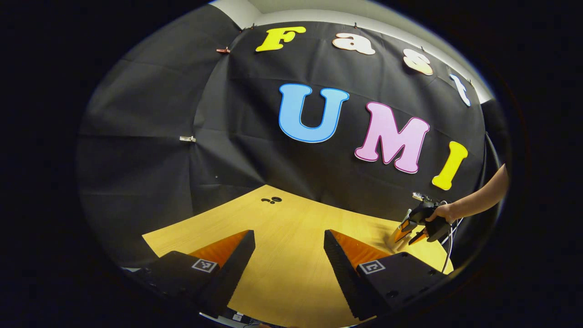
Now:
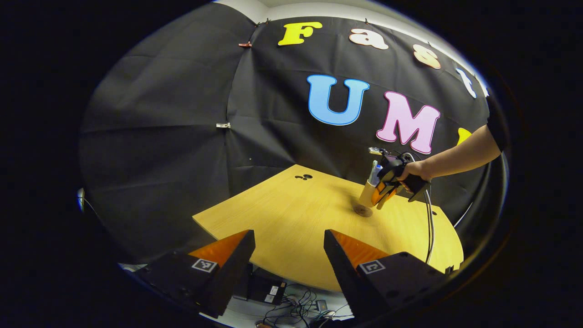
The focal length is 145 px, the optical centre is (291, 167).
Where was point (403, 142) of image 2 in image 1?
[386, 161]
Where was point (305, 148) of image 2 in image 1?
[275, 167]
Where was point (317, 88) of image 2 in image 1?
[289, 99]
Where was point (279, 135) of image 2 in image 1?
[247, 152]
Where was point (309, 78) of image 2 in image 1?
[281, 88]
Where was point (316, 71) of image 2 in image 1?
[290, 80]
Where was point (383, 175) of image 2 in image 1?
moved
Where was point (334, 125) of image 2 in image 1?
[306, 142]
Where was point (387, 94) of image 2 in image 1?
[369, 105]
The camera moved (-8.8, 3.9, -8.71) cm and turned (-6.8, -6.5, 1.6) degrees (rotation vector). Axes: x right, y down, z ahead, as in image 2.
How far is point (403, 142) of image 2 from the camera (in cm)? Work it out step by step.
In image 1: (386, 161)
Lens distortion: too large to triangulate
Depth by eye ≈ 61.2 cm
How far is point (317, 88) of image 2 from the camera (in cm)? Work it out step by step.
In image 1: (289, 99)
Lens distortion: too large to triangulate
Depth by eye ≈ 68.2 cm
